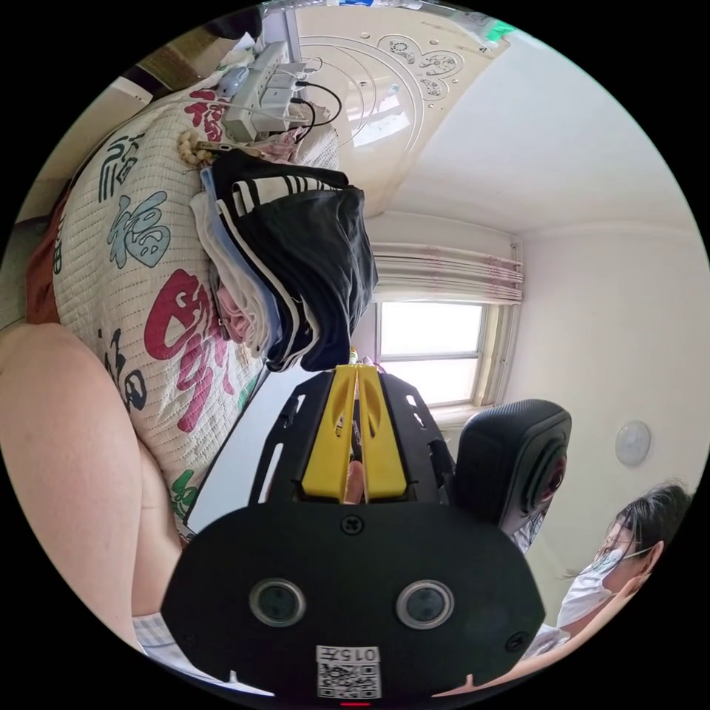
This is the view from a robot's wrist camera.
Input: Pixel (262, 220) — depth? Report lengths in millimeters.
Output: Pixel (262, 220) lies at roughly 232 mm from the camera.
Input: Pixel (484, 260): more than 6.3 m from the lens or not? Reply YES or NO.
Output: NO.
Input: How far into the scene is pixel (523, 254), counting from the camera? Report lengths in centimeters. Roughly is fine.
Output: Pixel (523, 254) has a depth from the camera of 241 cm.
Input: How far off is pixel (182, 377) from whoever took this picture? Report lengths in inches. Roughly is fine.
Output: The camera sees pixel (182, 377) at a depth of 11 in.
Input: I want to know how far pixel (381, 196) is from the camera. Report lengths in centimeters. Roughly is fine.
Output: Looking through the camera, pixel (381, 196) is about 184 cm away.
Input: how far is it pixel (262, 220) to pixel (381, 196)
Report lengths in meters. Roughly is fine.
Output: A string stretched from pixel (262, 220) to pixel (381, 196) would measure 2.31 m.
